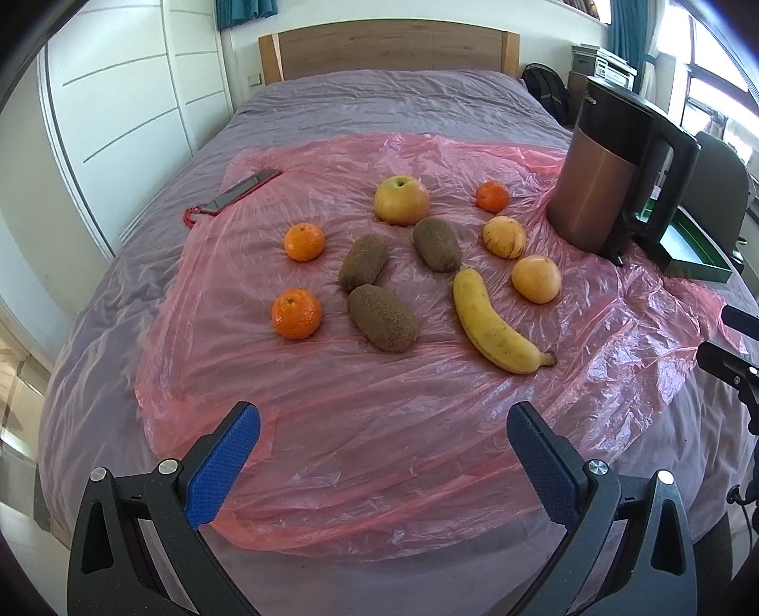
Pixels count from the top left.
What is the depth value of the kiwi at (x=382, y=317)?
About 0.237 metres.
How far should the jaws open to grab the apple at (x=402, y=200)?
Probably around 0.069 metres.
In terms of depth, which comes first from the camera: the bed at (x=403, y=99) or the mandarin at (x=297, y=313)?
the mandarin
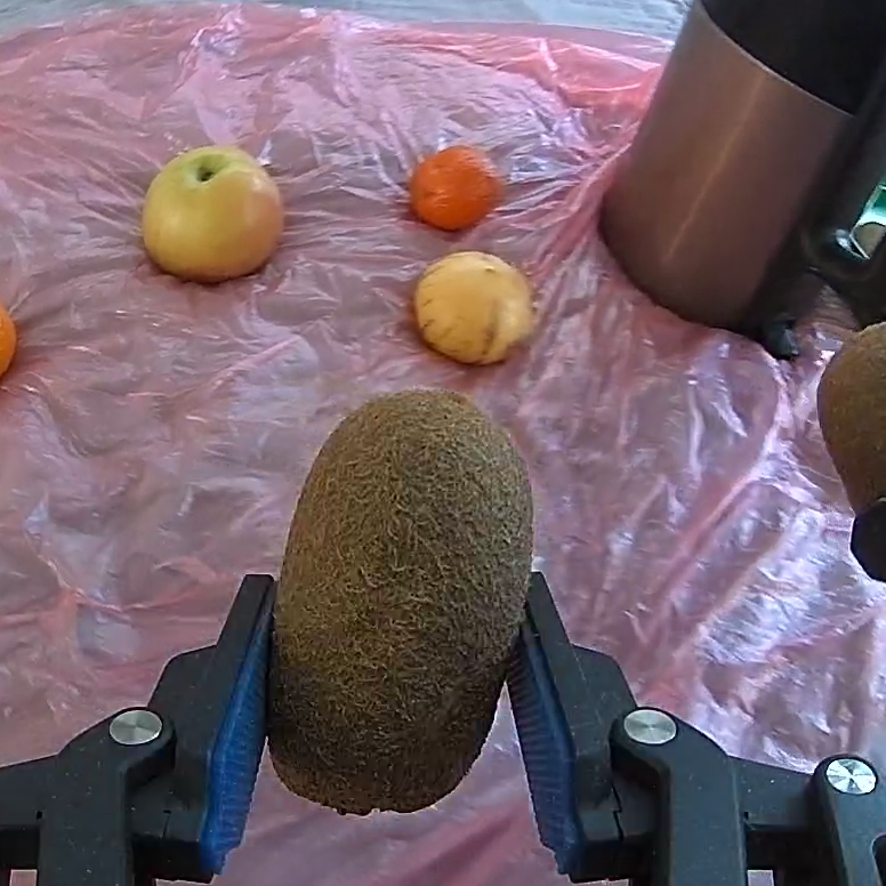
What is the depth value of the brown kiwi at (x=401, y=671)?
About 0.092 metres.
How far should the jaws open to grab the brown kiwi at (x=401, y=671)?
Probably around 0.038 metres.
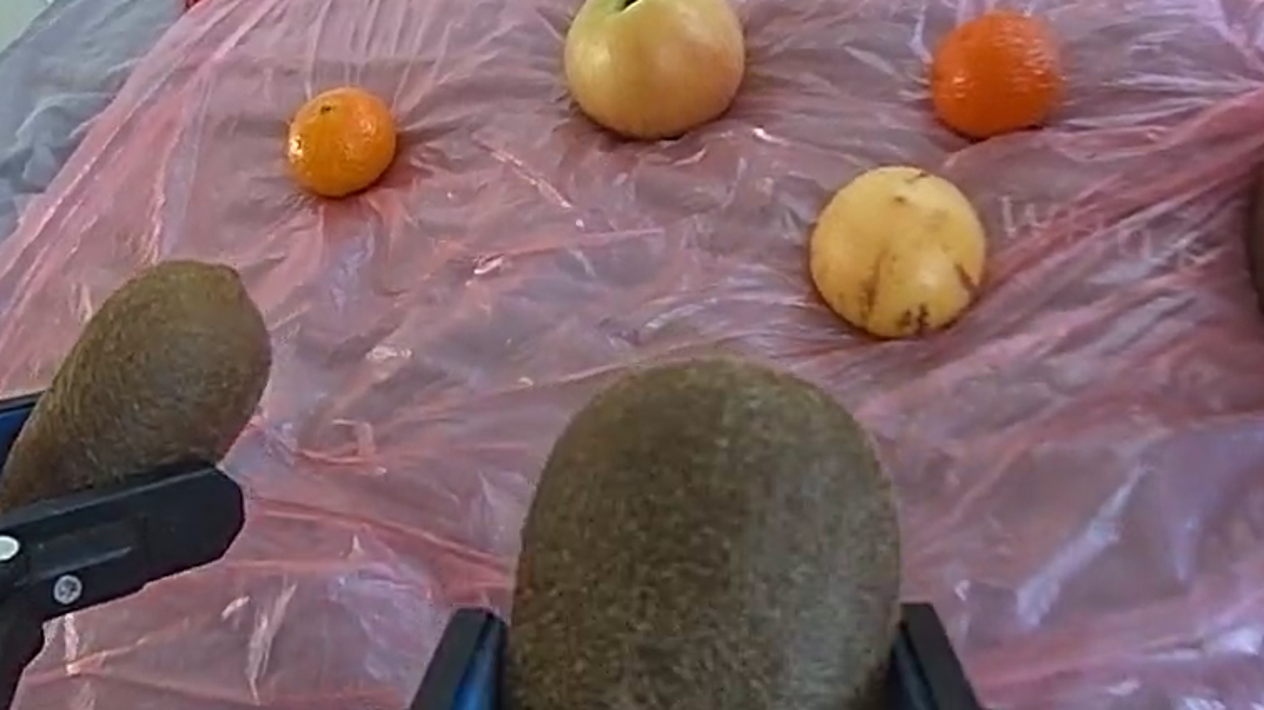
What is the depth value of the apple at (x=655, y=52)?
About 0.355 metres.
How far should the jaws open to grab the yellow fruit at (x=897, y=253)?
Probably around 0.054 metres.
